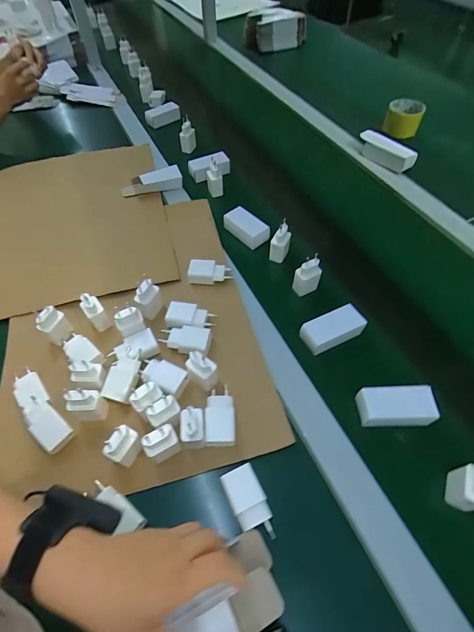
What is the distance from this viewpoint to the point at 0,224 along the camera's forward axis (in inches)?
29.40

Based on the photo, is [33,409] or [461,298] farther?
[461,298]

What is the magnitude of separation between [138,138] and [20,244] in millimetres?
450

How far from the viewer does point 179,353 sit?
0.510 m

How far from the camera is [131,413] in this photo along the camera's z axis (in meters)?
0.466

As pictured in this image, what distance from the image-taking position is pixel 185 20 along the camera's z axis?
1.514m

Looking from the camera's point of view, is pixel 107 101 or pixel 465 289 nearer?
pixel 465 289

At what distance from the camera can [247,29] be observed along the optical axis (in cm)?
122.7

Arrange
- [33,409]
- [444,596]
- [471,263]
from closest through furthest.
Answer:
[444,596] < [33,409] < [471,263]

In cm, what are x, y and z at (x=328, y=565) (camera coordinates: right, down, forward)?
(10.4, 28.7, 39.5)

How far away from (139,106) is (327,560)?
1179 millimetres

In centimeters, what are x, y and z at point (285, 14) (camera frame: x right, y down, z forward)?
(16.0, -102.1, 114.9)

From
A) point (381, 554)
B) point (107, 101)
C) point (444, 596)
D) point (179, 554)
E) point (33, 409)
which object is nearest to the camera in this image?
point (179, 554)

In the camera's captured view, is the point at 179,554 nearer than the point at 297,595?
Yes

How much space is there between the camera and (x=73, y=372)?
1.446ft

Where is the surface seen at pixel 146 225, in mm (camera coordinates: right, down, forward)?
(-205, -203, 736)

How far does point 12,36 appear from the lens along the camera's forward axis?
114.5 cm

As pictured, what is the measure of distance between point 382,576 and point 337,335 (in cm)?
29.1

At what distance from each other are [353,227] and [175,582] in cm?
79.2

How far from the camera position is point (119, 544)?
0.856 feet

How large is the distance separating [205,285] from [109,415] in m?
0.262

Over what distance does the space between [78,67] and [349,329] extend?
125.2 centimetres

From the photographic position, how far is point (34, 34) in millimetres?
1343
